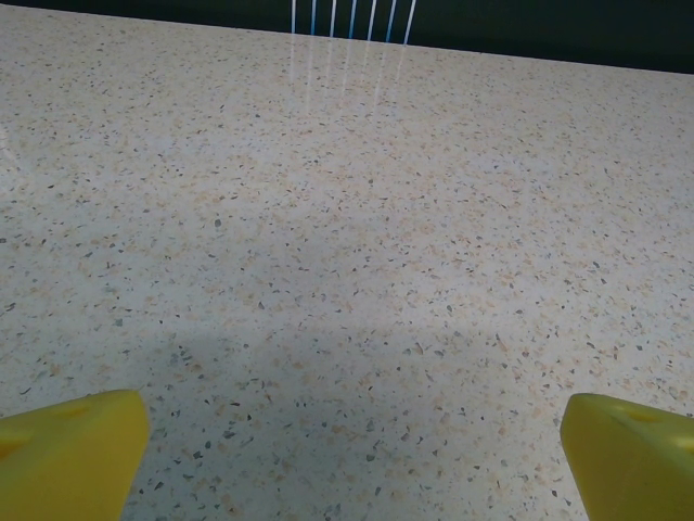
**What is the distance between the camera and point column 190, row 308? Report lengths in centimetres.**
About 18.9 centimetres.

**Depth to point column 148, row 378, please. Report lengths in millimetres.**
About 166 millimetres.

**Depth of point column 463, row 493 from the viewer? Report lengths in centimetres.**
About 15.3 centimetres.

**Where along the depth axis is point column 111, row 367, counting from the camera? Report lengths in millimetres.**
About 167 millimetres.

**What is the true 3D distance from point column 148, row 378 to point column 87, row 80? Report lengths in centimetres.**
About 24.1 centimetres.

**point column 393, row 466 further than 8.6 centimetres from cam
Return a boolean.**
True

